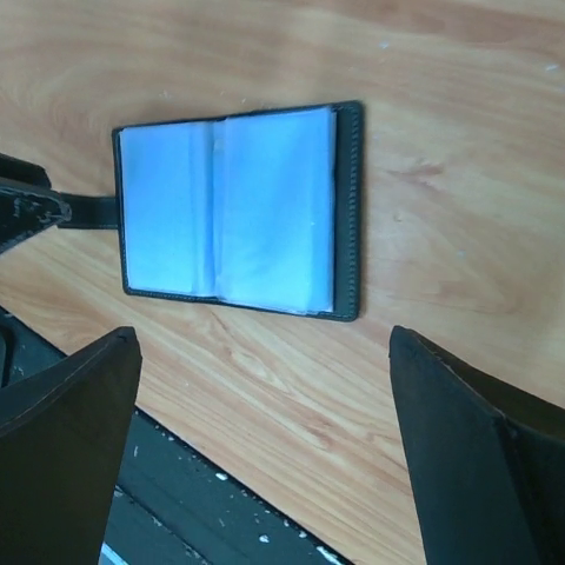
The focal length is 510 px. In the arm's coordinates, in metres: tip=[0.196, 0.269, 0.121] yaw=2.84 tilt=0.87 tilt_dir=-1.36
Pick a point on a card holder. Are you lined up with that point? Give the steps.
Card holder: at (238, 214)
Going straight down, the gripper lands at: (369, 286)
Offset right in the image ≈ -0.068 m
Offset up in the image ≈ 0.033 m
Image right, in the arm's axes = (cos(yaw), sin(yaw)) = (cos(2.84), sin(2.84)) = (-0.955, 0.297)
Image up, in the arm's axes = (-sin(yaw), cos(yaw)) = (-0.297, -0.955)
Move = offset right * image right + offset up * image up = -0.068 * (-0.955, 0.297) + 0.033 * (-0.297, -0.955) = (0.055, -0.052) m
Goal = tip + move = (0.196, 0.269) + (0.055, -0.052) = (0.251, 0.217) m
Length of the move = sqrt(0.055^2 + (-0.052)^2) = 0.076 m
Lined up (within 0.02 m)? 0.076 >= 0.02, so no
